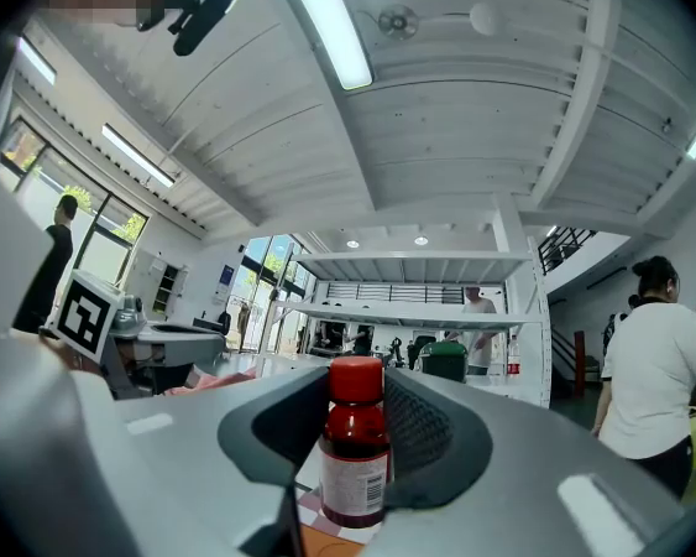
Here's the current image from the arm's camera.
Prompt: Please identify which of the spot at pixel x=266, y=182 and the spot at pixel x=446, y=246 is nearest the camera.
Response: the spot at pixel x=266, y=182

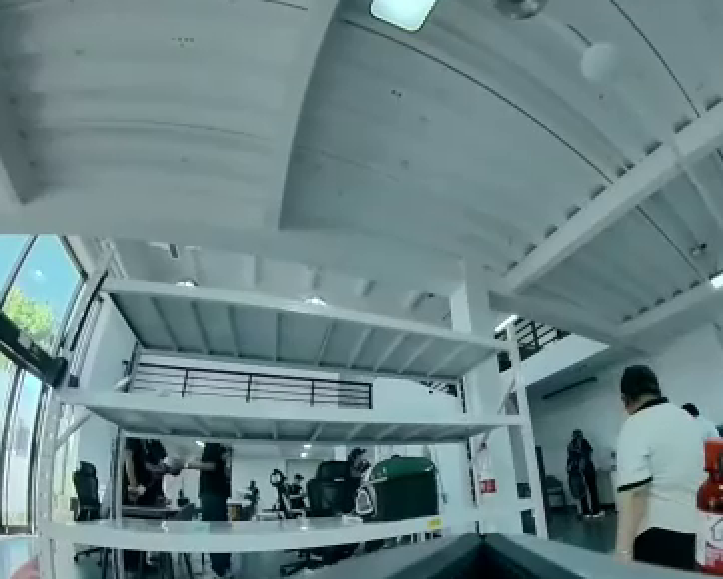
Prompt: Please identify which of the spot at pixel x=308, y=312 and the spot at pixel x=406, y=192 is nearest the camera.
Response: the spot at pixel x=308, y=312

